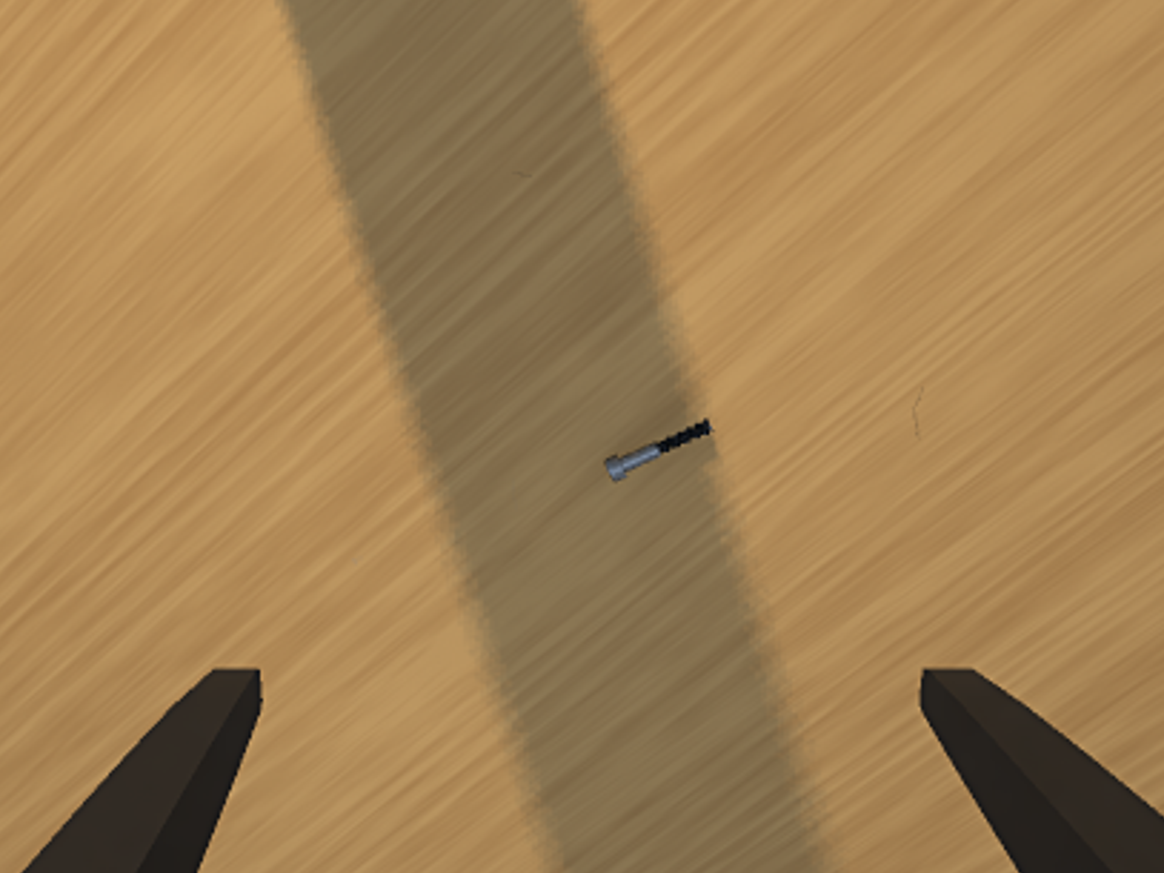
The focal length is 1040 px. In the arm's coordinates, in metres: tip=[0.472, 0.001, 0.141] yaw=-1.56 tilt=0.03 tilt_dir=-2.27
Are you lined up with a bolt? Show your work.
Bolt: at (653, 450)
Where the gripper would land: (555, 480)
Offset right in the image ≈ 0.023 m
Offset up in the image ≈ 0.009 m
Image right, in the arm's axes = (cos(yaw), sin(yaw)) = (cos(-1.56), sin(-1.56)) = (0.011, -1.000)
Image up, in the arm's axes = (-sin(yaw), cos(yaw)) = (1.000, 0.011)
Move = offset right × image right + offset up × image up = 0.023 × (0.011, -1.000) + 0.009 × (1.000, 0.011) = (0.009, -0.023) m
New position = tip + move = (0.472, 0.001) + (0.009, -0.023) = (0.481, -0.022) m
Distance to move = √(0.009² + (-0.023)²) = 0.025 m
Lined up (within 0.02 m)? 0.025 ≥ 0.02, so no
